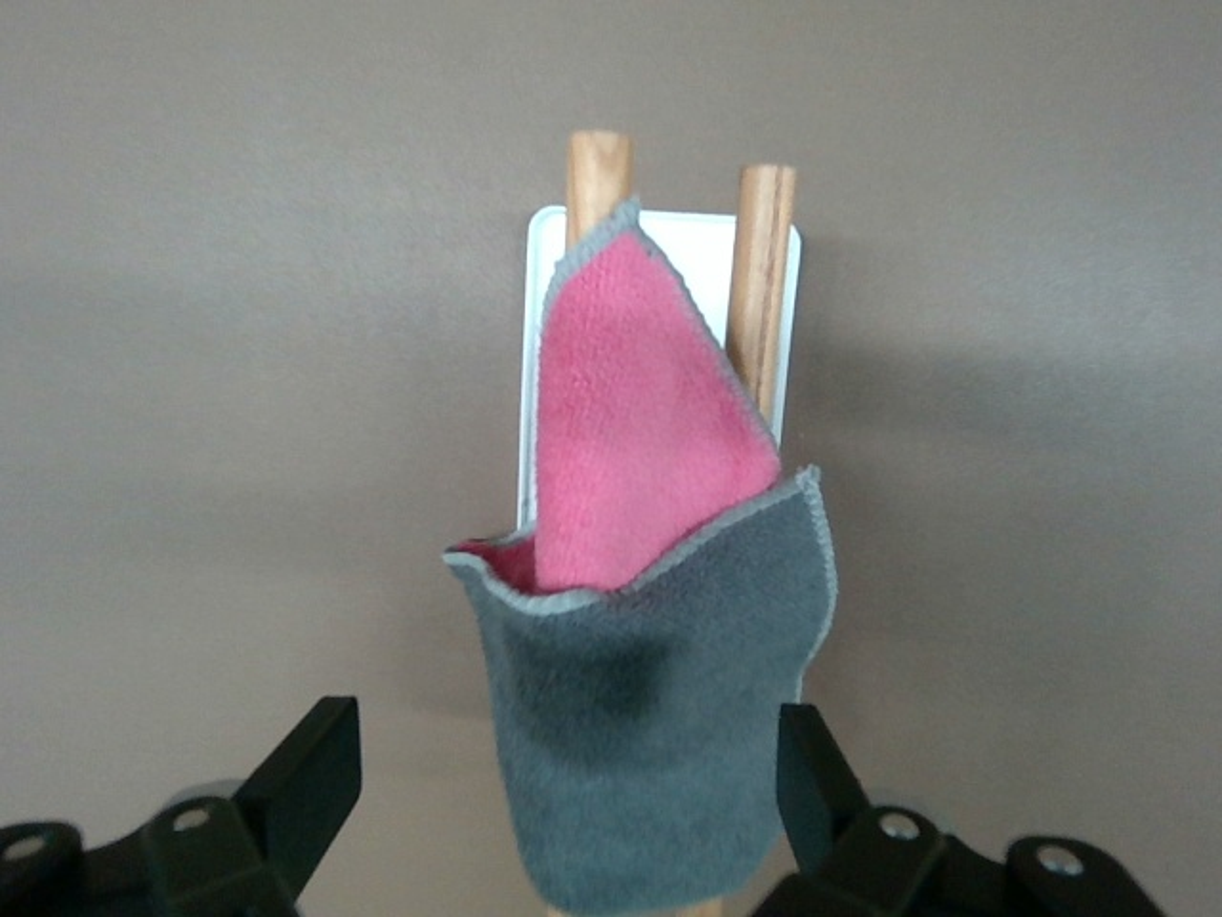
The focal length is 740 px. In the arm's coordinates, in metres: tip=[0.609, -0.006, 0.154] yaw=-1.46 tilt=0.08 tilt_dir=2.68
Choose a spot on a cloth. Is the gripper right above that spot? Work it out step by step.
Cloth: at (650, 726)
Where the gripper would land: (581, 694)
Error right in the picture ≈ 0.018 m
Error up in the picture ≈ -0.013 m
Picture right, in the arm's axes = (cos(yaw), sin(yaw)) = (cos(-1.46), sin(-1.46)) = (0.111, -0.994)
Picture up, in the arm's axes = (-sin(yaw), cos(yaw)) = (0.994, 0.111)
Move = error right × picture right + error up × picture up = 0.018 × (0.111, -0.994) + (-0.013) × (0.994, 0.111) = (-0.011, -0.019) m
New position = tip + move = (0.609, -0.006) + (-0.011, -0.019) = (0.598, -0.025) m
Length of the move = √((-0.011)² + (-0.019)²) = 0.022 m
Lined up (within 0.02 m)? 0.022 ≥ 0.02, so no
